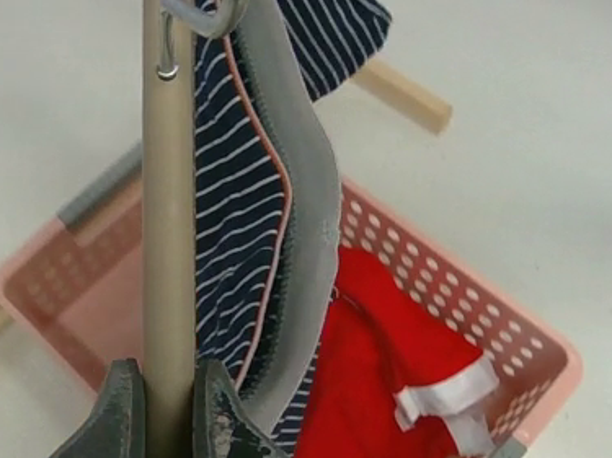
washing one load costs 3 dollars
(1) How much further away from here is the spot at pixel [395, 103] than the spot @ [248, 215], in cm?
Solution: 41.1 cm
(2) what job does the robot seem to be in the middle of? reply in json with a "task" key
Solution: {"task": "handling laundry, apparently with a hanger and a basket of clothes"}
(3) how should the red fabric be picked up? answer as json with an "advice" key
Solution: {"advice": "pinch a loose fold of it and lift slowly so it doesn't snag on anything"}
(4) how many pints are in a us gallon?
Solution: 8 pints
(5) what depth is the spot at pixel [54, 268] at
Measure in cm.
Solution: 45.2 cm
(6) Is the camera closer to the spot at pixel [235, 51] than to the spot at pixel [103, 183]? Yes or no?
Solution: yes
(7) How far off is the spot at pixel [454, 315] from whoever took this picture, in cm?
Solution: 46.1 cm
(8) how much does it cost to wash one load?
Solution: it costs 3 dollars.
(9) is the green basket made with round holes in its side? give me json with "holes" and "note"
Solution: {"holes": true, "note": "the basket is pink, not green"}
